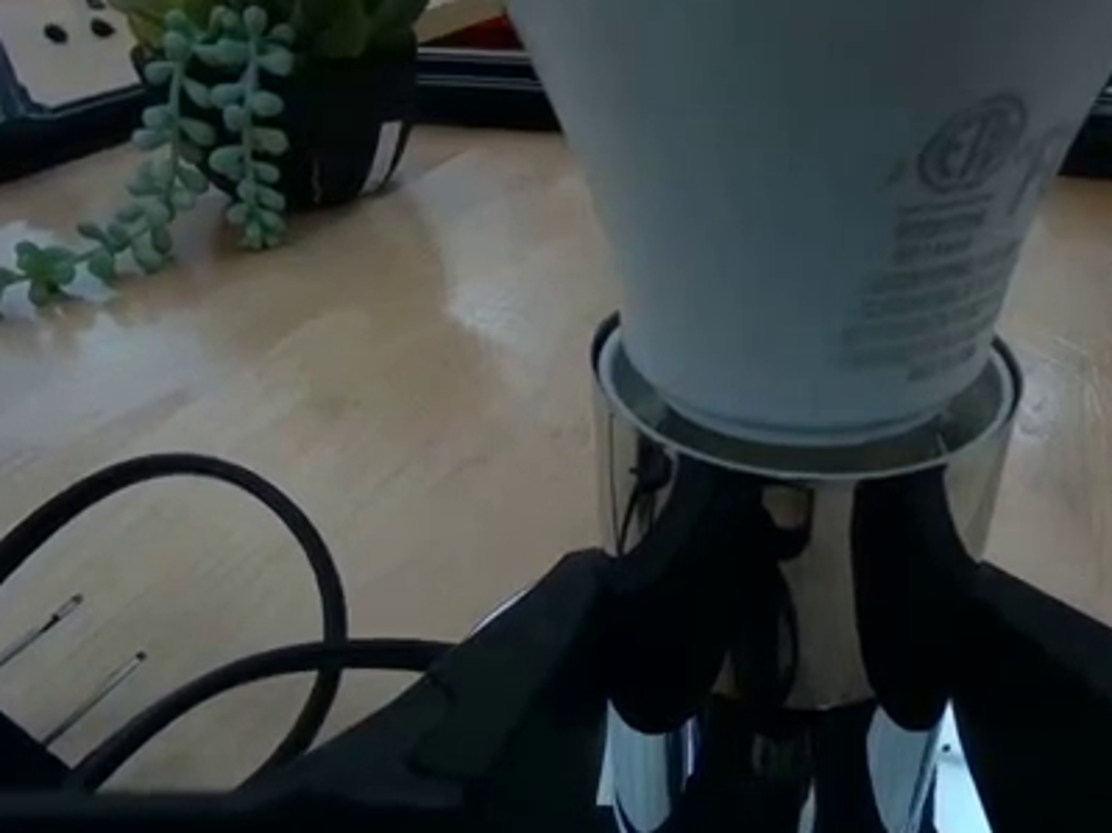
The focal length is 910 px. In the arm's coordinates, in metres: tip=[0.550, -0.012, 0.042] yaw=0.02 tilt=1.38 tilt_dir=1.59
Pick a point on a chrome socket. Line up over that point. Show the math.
Chrome socket: at (798, 628)
Going straight down, the gripper lands at: (754, 817)
Offset right in the picture: about 0.001 m
Offset up in the picture: about -0.020 m (as if seen from straight overhead; perspective puts the point's pixel above the landing spot)
Picture right, in the arm's axes = (cos(yaw), sin(yaw)) = (cos(0.02), sin(0.02)) = (1.000, 0.020)
Picture up, in the arm's axes = (-sin(yaw), cos(yaw)) = (-0.020, 1.000)
Move = offset right * picture right + offset up * picture up = 0.001 * (1.000, 0.020) + (-0.020) * (-0.020, 1.000) = (0.001, -0.020) m
Goal = tip + move = (0.550, -0.012) + (0.001, -0.020) = (0.551, -0.032) m
Length of the move = sqrt(0.001^2 + (-0.020)^2) = 0.02002 m
Lined up before moving (within 0.02 m)? 0.02002 >= 0.02, so no
